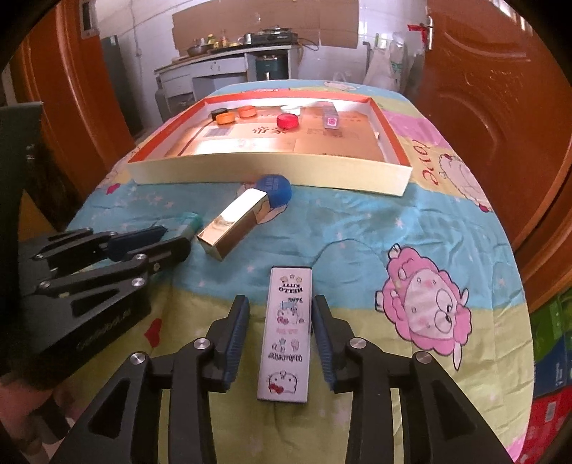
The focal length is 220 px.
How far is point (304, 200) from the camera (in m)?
0.181
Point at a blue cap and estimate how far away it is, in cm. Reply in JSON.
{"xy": [274, 189], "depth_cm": 17.2}
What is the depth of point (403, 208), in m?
0.167
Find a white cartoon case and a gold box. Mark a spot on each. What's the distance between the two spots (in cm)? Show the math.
White cartoon case: pixel (286, 332), depth ~ 10.8 cm
Gold box: pixel (232, 225), depth ~ 14.8 cm
Difference across the image ~ 6.9 cm
Depth difference = 14.8 - 10.8 = 4.0 cm
Total distance = sqrt(difference across the image**2 + depth difference**2) = sqrt(6.9**2 + 4.0**2) = 8.0 cm
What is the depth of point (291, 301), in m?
0.118
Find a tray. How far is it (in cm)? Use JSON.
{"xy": [272, 168], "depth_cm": 18.3}
